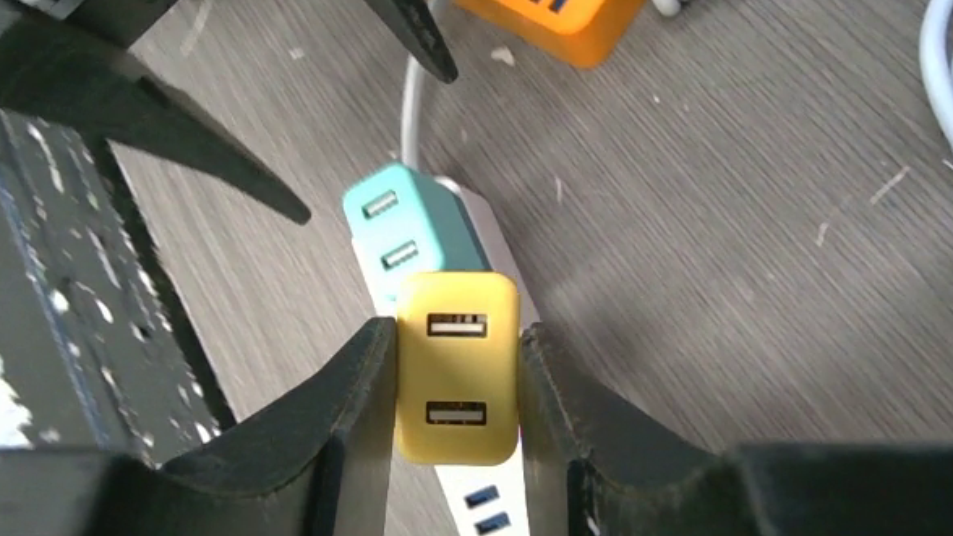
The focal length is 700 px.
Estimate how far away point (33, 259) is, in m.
0.377
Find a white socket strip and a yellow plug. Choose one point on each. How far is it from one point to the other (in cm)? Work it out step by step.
White socket strip: pixel (485, 489), depth ≈ 23.8 cm
Yellow plug: pixel (456, 306), depth ≈ 14.2 cm
Offset across the image ≈ 7.0 cm
Depth offset = 23.8 − 14.2 = 9.6 cm
Straight-line distance = √(offset across the image² + depth offset²) = √(7.0² + 9.6²) = 11.9 cm
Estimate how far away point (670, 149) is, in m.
0.263
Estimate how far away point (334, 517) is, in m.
0.076
